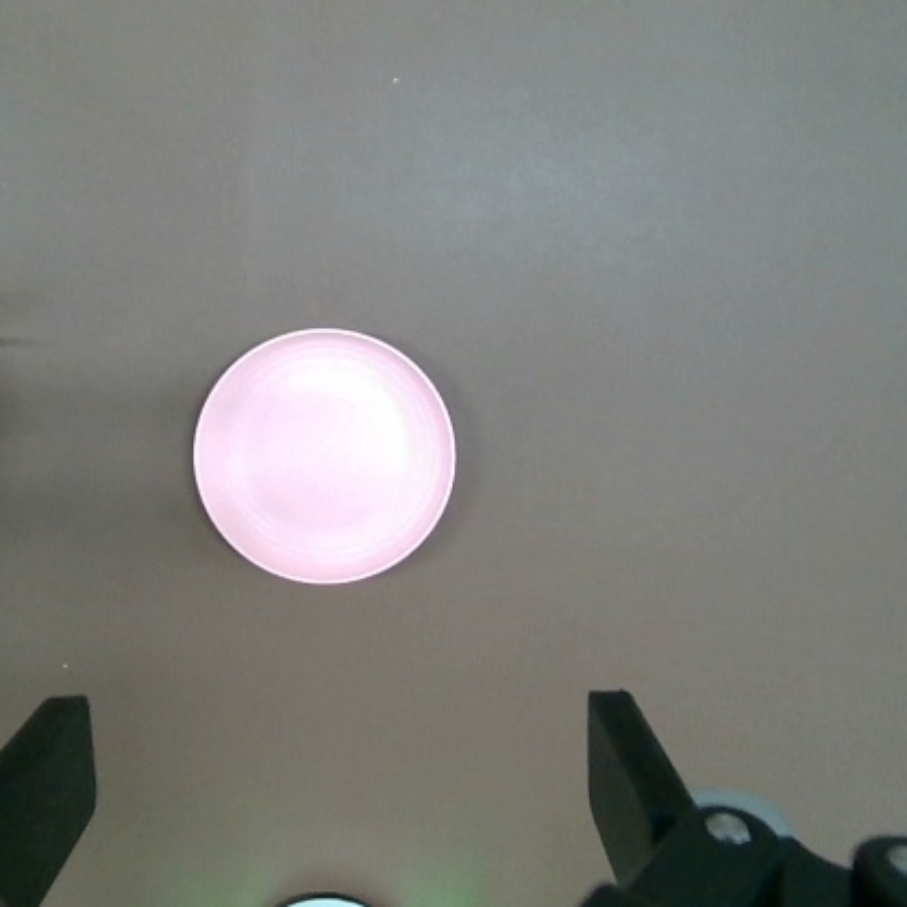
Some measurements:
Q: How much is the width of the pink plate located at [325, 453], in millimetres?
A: 197 millimetres
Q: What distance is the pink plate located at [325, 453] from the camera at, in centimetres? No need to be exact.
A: 65 centimetres
